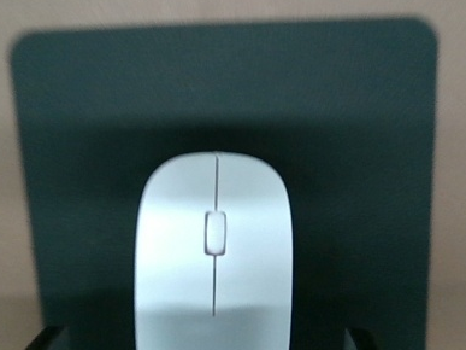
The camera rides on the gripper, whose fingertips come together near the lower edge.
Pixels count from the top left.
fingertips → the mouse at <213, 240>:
3.4 cm
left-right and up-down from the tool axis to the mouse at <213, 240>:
0.2 cm right and 3.3 cm up
